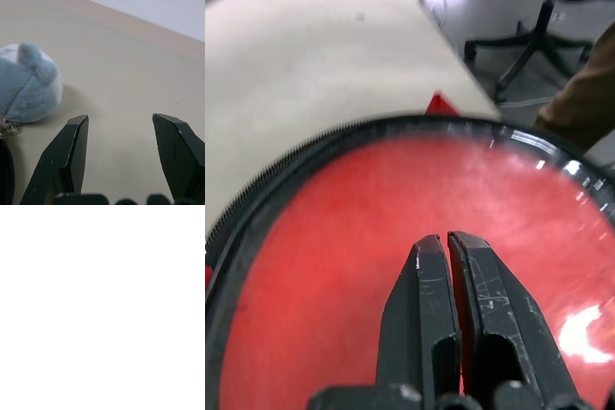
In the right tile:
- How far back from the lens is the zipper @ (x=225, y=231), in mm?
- 115 millimetres.
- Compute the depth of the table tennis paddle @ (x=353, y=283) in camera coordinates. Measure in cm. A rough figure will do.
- 12 centimetres.
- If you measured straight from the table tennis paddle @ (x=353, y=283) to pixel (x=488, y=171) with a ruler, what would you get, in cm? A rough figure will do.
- 9 centimetres.
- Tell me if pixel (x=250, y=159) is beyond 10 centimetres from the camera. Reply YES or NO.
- YES.
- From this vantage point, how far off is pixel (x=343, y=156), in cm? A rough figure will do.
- 15 centimetres.
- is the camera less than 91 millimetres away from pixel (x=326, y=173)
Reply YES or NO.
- NO.
